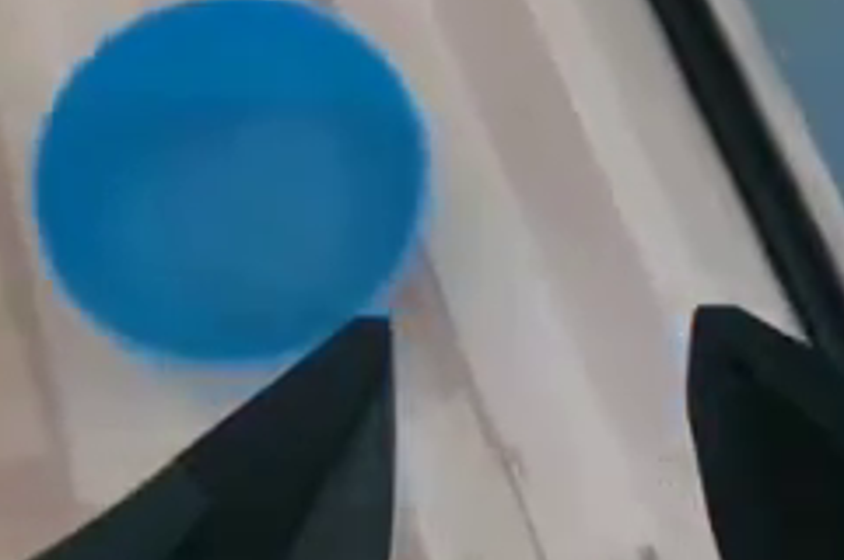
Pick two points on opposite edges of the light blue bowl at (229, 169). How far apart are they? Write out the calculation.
Physical span ≈ 14.9 cm
Edge pixels: (36, 180), (425, 180)
Apparent span = 425 - 36 = 389 px
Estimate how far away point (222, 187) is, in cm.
49.2
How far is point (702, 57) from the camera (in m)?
0.522
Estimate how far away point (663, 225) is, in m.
0.507
